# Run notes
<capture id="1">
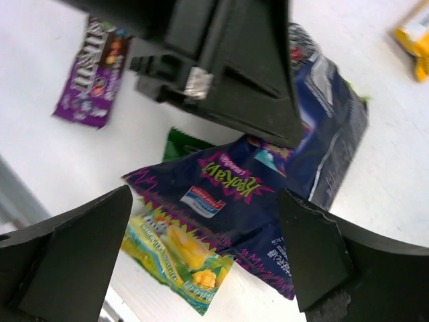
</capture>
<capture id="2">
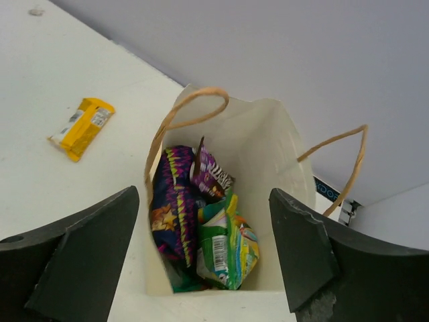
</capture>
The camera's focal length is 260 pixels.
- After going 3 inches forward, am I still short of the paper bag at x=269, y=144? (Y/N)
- Y
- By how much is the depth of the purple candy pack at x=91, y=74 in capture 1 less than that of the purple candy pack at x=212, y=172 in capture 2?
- 3.1 inches
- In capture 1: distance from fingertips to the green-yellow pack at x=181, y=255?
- 5.3 inches
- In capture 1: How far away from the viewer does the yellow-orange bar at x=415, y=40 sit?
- 10.4 inches
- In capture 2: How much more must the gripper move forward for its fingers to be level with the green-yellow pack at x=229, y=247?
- 1.0 inches
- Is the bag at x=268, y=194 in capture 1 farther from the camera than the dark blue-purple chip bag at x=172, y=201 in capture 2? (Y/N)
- N
